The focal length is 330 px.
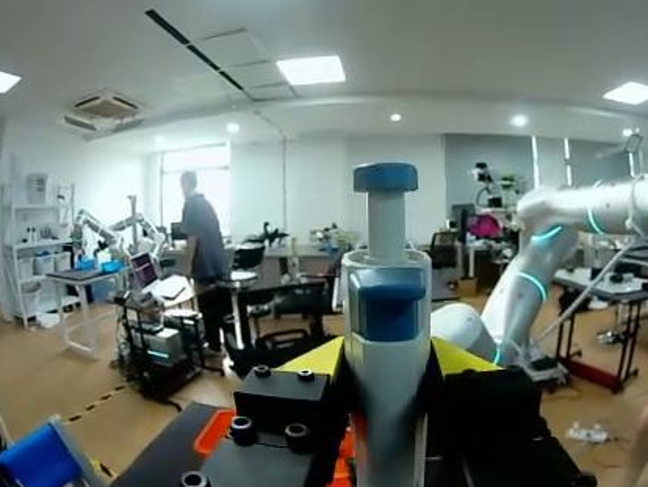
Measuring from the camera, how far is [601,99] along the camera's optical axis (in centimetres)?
278.8

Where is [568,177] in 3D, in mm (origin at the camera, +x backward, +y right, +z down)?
(-4553, 4220, -1100)

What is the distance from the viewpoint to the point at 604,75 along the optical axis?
216.7 cm

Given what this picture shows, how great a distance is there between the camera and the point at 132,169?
5.298 m

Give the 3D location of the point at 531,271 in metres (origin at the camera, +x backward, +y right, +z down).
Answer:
(-0.561, 0.403, 0.063)

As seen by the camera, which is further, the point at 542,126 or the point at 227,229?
the point at 227,229

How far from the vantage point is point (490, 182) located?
207.1 centimetres

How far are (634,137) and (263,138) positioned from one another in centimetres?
561.2

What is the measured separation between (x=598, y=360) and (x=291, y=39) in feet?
12.035

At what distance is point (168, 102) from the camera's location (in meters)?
3.513

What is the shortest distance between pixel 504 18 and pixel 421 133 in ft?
10.838

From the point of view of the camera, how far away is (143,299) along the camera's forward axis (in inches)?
71.40

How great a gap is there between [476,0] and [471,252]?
3698 millimetres

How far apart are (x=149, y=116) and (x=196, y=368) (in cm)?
334.9

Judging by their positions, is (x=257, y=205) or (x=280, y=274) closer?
(x=280, y=274)

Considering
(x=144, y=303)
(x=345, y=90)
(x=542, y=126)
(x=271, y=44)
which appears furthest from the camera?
(x=542, y=126)

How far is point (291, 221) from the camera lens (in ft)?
17.285

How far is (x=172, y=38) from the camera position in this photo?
6.761 feet

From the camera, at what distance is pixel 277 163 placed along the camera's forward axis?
5.257 m

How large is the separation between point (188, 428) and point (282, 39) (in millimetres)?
2630

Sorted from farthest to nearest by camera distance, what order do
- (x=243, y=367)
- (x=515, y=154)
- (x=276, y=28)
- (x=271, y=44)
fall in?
(x=515, y=154), (x=271, y=44), (x=276, y=28), (x=243, y=367)

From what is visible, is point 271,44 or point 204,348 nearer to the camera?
point 271,44

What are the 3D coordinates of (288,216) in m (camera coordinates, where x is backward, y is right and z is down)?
(-5.269, -0.564, -0.414)
